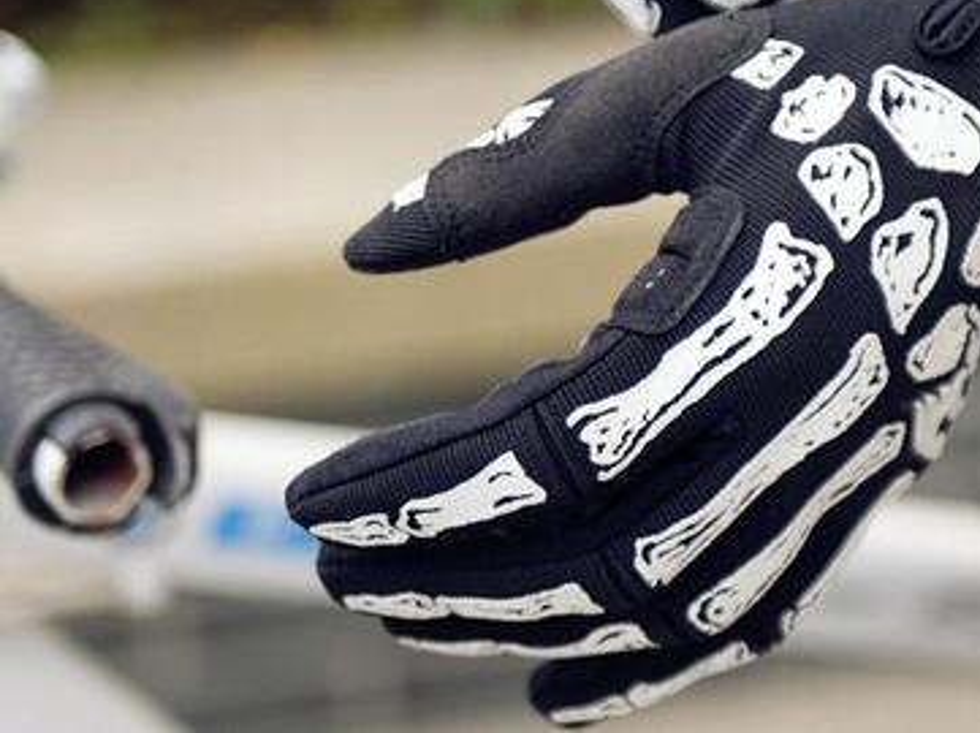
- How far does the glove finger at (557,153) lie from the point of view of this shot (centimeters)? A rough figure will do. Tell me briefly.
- Close to 94 cm.
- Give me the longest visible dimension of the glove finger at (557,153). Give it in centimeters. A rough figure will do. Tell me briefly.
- It's 10 cm long.
